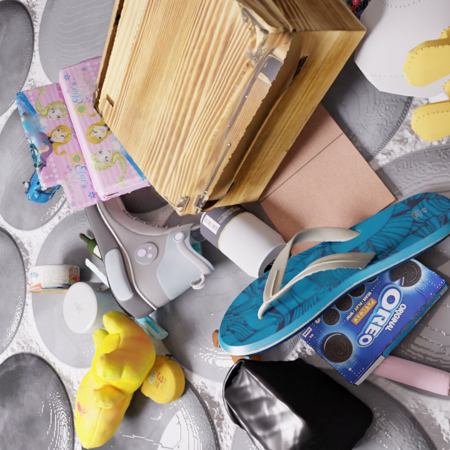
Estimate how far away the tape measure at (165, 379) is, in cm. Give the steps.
Edge pixels: (175, 361), (155, 402)
True size ≈ 6.6 cm
Size in the image = √((175 − 155)² + (402 − 361)²) = 46 px
Focal length ≈ 570 px
Depth = focal length × true size ÷ size in the image = 570 × 6.6 ÷ 46 = 81.8 cm
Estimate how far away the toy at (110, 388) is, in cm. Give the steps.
Edge pixels: (142, 327), (79, 440)
True size ≈ 19.0 cm
Size in the image = √((142 − 79)² + (440 − 327)²) = 129 px
Depth = focal length × true size ÷ size in the image = 570 × 19.0 ÷ 129 = 84.0 cm
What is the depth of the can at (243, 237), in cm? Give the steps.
Edge pixels: (205, 211), (270, 265)
True size ≈ 11.0 cm
Size in the image = √((270 − 205)² + (265 − 211)²) = 85 px
Depth = focal length × true size ÷ size in the image = 570 × 11.0 ÷ 85 = 73.8 cm
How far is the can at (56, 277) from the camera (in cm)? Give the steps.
Edge pixels: (27, 280), (80, 278)
True size ≈ 8.9 cm
Size in the image = √((80 − 27)² + (280 − 278)²) = 53 px
Depth = focal length × true size ÷ size in the image = 570 × 8.9 ÷ 53 = 95.7 cm
